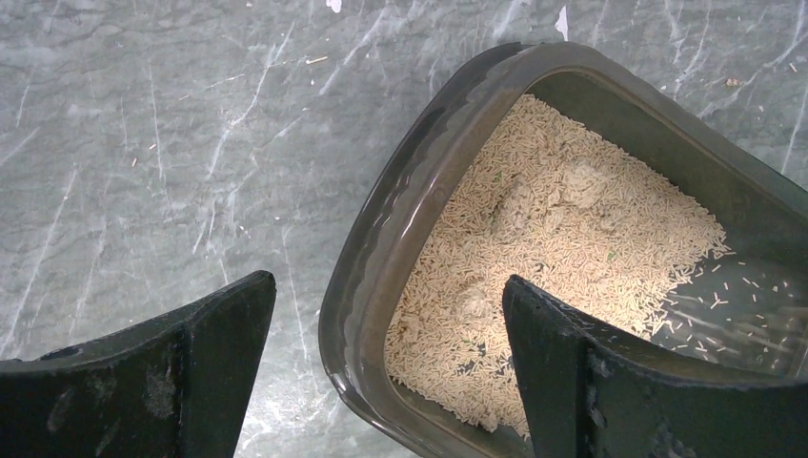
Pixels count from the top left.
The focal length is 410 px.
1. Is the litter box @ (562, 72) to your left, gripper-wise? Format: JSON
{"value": false}
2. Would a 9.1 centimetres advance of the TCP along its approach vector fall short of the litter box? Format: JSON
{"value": true}
